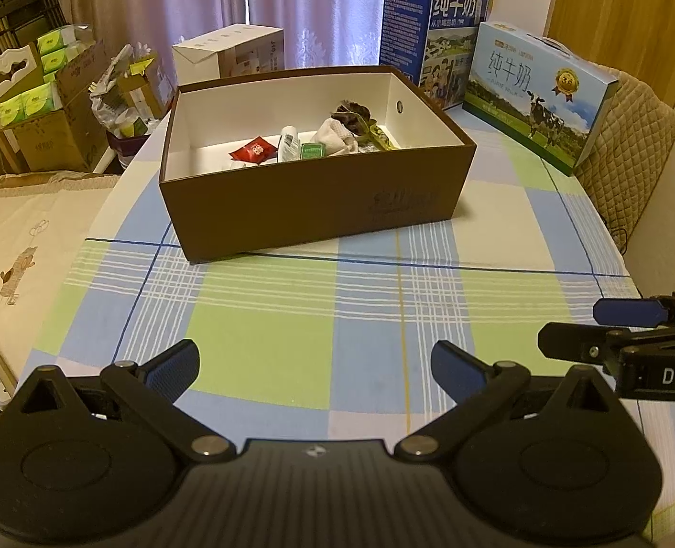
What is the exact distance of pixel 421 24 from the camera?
44.5cm

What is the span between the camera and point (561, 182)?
1.756 ft

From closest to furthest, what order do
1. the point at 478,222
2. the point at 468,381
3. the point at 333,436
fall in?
1. the point at 468,381
2. the point at 333,436
3. the point at 478,222

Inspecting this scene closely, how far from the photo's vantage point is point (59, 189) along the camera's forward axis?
0.850 meters

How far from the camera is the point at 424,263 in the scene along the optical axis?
0.408m

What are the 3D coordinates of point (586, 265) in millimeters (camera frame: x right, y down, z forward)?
(358, -7, 420)

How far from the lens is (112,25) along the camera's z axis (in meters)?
1.111

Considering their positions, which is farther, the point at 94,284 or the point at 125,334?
the point at 94,284

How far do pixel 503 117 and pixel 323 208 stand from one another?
0.472 metres

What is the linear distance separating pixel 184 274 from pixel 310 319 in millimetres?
154

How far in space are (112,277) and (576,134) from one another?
743 mm

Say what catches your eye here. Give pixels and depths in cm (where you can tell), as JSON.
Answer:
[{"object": "green packet", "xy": [312, 148], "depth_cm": 43.4}, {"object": "white bottle", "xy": [288, 143], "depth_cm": 48.8}, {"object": "padded chair", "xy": [631, 155]}, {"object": "red packet", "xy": [252, 150], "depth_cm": 48.3}, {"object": "white box", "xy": [230, 57], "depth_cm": 50.6}, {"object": "brown open box", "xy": [316, 202], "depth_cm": 36.5}]

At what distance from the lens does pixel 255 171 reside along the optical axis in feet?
1.020

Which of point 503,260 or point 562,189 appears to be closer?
point 503,260

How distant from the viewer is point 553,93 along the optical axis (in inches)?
18.95

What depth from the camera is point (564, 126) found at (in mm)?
499

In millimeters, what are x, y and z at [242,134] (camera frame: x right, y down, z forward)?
(-150, -222, 525)

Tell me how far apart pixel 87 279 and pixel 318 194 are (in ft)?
0.975
